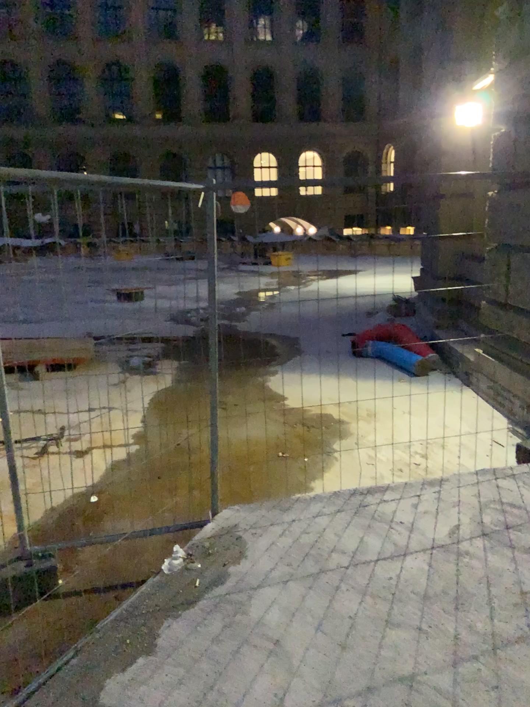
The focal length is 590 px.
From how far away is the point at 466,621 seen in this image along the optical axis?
2.20m

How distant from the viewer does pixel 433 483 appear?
3.27m

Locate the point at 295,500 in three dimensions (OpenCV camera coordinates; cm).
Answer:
(17, 84, 321)

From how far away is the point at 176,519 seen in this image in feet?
9.98

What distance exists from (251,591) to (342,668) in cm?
54

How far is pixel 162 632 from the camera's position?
226 cm

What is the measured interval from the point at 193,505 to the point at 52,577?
76 cm

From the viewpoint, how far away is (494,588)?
237 cm

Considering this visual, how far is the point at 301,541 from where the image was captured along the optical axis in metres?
2.80

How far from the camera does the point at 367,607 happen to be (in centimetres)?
232

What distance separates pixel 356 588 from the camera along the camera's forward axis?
244 centimetres

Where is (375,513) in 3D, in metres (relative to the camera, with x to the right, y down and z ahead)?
(0.57, 0.86, 3.01)

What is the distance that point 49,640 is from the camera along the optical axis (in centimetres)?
242

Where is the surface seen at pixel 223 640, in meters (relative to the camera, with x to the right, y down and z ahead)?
(-0.15, 1.11, 2.20)
